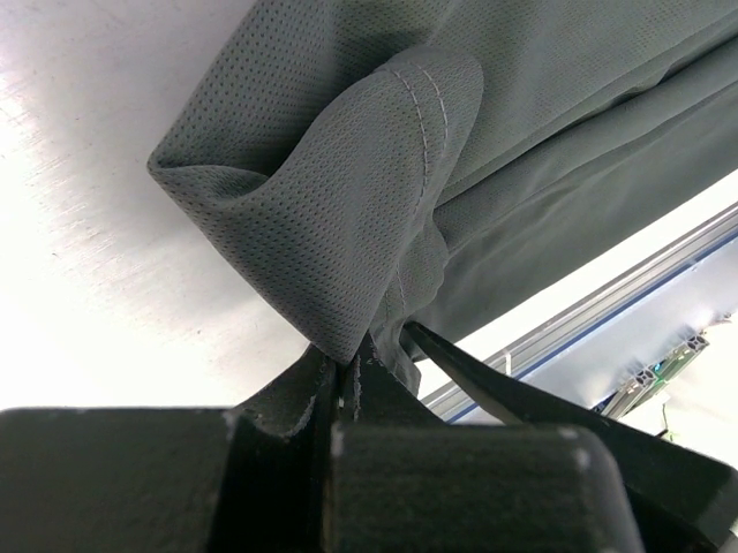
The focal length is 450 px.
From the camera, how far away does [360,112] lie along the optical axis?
102 millimetres

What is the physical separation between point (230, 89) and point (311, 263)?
0.040 m

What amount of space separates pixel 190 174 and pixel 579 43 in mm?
133

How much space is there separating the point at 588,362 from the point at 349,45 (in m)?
0.530

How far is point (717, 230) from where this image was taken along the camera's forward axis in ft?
1.338

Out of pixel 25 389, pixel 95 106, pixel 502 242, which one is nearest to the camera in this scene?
pixel 95 106

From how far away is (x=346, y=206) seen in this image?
104 millimetres

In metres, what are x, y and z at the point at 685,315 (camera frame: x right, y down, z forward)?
(0.451, 0.050, 0.632)

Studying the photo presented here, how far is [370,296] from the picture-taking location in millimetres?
121

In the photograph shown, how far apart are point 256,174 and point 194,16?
0.035 meters

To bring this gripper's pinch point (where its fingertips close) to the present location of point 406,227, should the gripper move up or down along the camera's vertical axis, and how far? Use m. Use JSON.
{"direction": "up", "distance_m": 0.032}

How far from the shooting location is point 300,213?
0.096 metres

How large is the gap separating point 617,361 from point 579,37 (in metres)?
0.597

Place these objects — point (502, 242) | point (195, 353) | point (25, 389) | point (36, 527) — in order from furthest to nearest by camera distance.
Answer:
1. point (502, 242)
2. point (195, 353)
3. point (25, 389)
4. point (36, 527)

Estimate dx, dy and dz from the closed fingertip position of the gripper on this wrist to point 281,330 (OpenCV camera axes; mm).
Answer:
(-31, 4, 45)

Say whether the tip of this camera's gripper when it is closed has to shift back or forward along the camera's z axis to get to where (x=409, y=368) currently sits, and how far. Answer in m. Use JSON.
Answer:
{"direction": "forward", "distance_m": 0.083}

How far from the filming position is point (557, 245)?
0.791 feet

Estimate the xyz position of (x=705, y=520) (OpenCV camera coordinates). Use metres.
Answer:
(0.090, 0.064, 0.119)

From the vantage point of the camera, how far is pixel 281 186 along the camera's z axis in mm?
93

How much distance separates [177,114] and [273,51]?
3.1 cm

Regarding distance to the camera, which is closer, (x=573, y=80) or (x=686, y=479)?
(x=686, y=479)

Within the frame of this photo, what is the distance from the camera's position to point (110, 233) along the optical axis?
12.3cm

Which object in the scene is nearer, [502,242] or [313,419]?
[313,419]

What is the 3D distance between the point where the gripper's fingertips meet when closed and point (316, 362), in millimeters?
43

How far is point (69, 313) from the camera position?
13.6 centimetres

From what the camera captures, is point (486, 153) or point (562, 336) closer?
point (486, 153)

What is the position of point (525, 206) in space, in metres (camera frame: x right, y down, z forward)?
(0.070, -0.032, 0.198)
